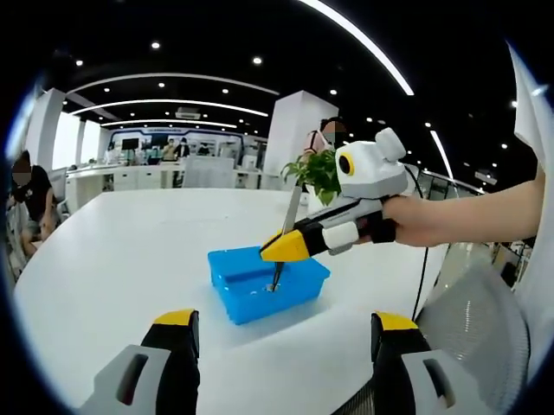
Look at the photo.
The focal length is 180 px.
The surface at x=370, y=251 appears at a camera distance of 0.54 m.
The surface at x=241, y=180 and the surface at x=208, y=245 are 3.57 m apart.
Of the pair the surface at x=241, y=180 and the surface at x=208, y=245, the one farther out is the surface at x=241, y=180.
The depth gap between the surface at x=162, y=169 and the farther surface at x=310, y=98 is 0.76 m.
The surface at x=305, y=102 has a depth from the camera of 2.76 m.
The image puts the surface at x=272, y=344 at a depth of 0.19 m.
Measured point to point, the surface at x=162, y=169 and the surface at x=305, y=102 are 2.62 m apart.
